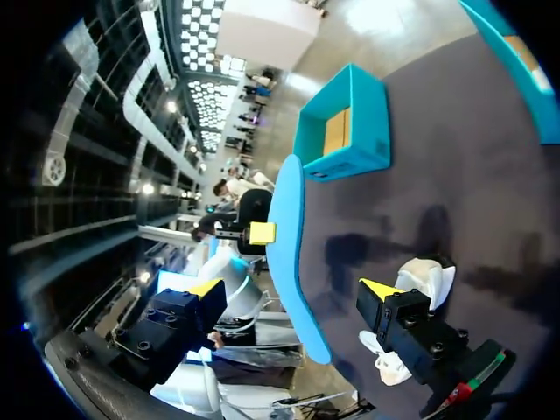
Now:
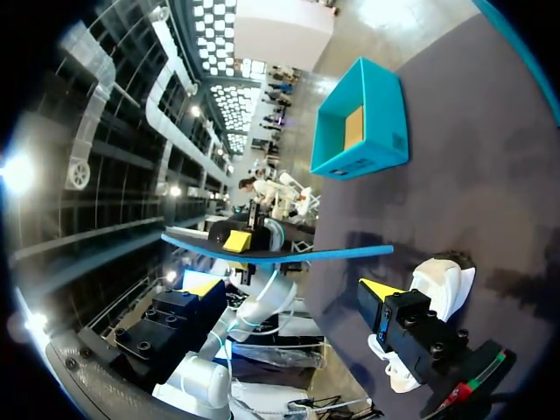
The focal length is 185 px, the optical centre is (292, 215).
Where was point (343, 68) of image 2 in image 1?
[324, 71]
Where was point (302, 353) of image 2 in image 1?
[280, 352]
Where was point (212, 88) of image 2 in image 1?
[189, 84]
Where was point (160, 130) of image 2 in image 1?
[136, 125]
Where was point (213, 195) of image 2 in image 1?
[186, 193]
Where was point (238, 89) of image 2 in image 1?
[215, 86]
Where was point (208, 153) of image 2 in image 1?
[182, 150]
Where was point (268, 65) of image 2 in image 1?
[248, 62]
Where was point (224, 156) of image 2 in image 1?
[197, 153]
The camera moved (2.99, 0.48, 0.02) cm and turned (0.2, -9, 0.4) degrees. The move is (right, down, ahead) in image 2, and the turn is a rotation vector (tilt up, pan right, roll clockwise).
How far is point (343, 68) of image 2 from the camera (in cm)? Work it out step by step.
In image 1: (324, 71)
Lens distortion: too large to triangulate
Depth by eye ≈ 243.0 cm
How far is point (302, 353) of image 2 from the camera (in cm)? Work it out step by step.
In image 1: (280, 352)
Lens distortion: too large to triangulate
Depth by eye ≈ 202.0 cm
